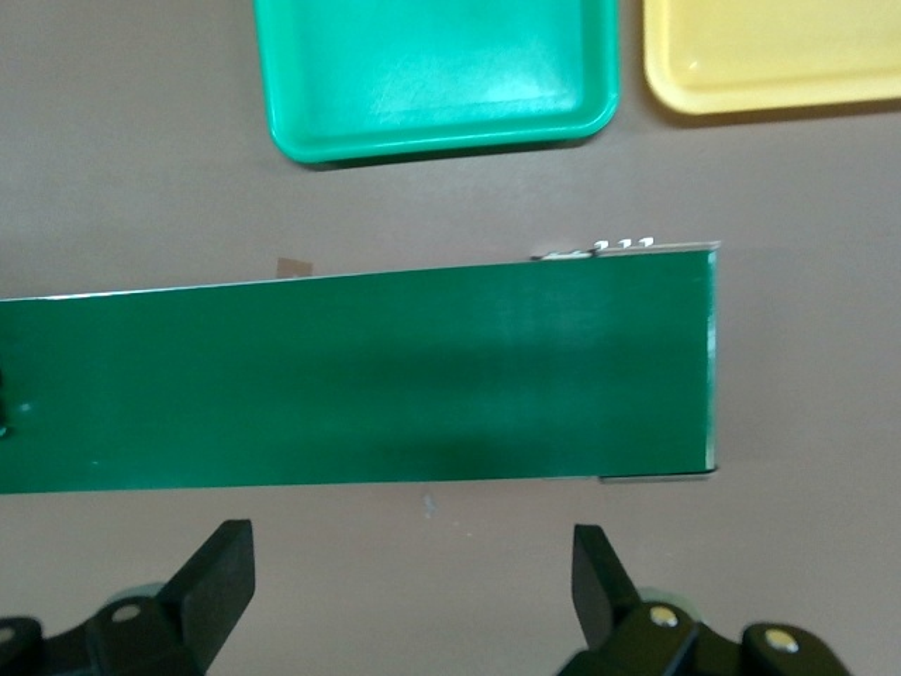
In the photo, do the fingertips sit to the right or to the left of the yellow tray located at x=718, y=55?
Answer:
left
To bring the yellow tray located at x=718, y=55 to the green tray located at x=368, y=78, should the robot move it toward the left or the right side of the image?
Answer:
left
